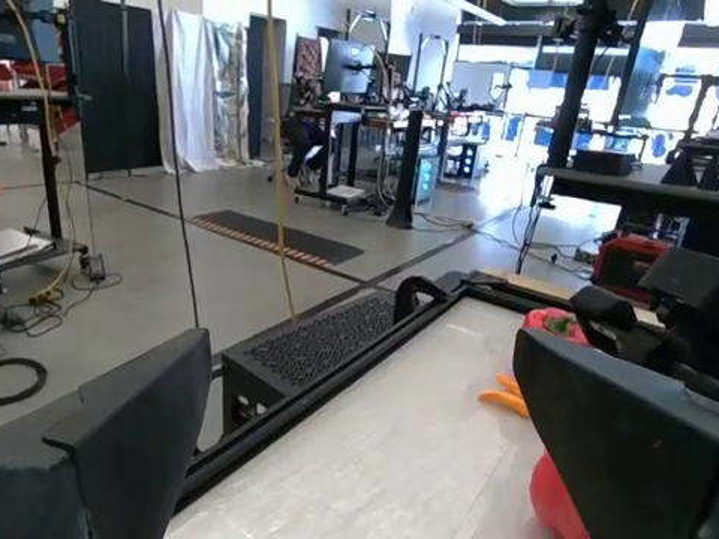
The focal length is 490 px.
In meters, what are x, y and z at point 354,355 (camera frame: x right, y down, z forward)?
(-0.007, 0.097, 0.549)

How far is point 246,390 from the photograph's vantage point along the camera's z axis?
1.049m

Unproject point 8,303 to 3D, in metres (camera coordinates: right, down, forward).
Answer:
(-1.759, 0.169, 2.276)

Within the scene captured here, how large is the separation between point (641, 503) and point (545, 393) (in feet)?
0.086

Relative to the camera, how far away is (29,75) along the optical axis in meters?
2.404

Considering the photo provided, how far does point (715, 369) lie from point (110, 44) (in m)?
5.346

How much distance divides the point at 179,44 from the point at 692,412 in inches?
222.79

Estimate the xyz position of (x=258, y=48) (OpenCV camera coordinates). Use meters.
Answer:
(-1.177, -2.558, 5.547)

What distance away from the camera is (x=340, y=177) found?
4.830 meters

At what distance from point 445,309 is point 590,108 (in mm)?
905

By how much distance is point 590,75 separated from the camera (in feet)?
4.209

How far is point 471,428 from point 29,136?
17.355 ft

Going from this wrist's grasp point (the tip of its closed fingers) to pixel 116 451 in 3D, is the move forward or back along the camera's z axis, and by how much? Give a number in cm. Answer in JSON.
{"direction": "back", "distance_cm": 4.6}

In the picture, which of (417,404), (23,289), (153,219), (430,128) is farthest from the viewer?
(430,128)

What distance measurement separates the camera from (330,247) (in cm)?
351.3

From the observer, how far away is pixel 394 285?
2.982m

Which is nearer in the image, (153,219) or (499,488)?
(499,488)

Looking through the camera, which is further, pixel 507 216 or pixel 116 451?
pixel 507 216

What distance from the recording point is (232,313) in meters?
2.451

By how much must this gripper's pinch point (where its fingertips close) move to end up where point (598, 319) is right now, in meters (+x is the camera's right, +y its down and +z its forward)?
(0.184, 0.019, 0.283)

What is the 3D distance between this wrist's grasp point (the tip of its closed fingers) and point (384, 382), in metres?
0.432

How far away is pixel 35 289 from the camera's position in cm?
243.6

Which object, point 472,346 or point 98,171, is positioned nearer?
point 472,346

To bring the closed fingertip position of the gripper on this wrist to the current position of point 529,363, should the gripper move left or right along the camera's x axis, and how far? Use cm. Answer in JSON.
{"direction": "right", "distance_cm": 3.5}

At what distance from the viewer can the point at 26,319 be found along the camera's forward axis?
7.101ft

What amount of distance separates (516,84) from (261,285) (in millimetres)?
3445

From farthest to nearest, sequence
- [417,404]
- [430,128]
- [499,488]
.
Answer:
[430,128], [417,404], [499,488]
